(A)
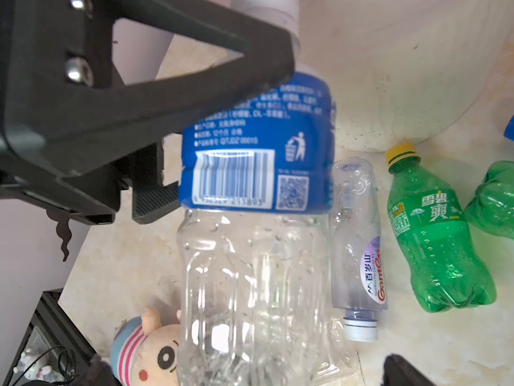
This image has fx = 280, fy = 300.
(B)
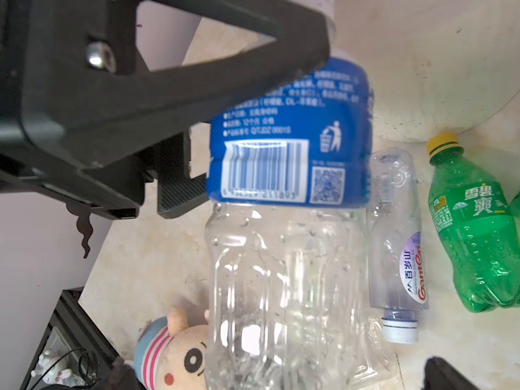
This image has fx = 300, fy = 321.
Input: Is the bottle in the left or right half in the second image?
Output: Right.
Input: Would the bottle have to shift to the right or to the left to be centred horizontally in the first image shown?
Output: Left.
